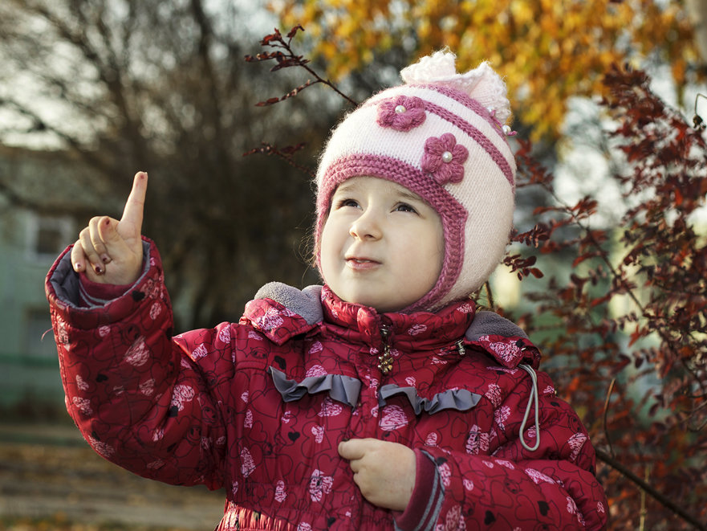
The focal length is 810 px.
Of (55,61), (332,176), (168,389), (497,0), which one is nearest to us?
(168,389)

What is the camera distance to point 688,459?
126 inches

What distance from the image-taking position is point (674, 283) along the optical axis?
2.61m

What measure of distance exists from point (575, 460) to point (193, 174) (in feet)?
31.8

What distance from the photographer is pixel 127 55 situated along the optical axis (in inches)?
440

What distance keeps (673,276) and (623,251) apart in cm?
126

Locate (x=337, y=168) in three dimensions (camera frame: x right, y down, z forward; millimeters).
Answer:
(-43, -257, 2152)

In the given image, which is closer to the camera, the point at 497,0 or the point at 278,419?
the point at 278,419

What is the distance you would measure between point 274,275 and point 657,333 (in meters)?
9.11

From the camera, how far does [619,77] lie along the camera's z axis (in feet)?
9.09

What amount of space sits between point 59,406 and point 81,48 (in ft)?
37.4

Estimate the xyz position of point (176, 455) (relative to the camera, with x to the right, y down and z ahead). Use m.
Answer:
(-0.40, 0.44, 1.86)

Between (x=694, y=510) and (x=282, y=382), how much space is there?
179cm

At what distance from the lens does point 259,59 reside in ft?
7.50

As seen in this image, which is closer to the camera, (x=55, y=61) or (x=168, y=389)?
(x=168, y=389)

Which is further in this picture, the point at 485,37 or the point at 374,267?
the point at 485,37

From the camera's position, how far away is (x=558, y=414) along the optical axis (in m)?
2.00

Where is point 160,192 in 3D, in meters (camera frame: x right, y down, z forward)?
(-2.64, -1.00, 11.10)

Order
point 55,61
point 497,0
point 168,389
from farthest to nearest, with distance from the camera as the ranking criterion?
1. point 55,61
2. point 497,0
3. point 168,389

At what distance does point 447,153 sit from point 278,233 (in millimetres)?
9612

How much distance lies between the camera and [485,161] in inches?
86.4

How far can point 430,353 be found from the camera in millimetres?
2033

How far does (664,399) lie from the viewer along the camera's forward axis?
8.97ft
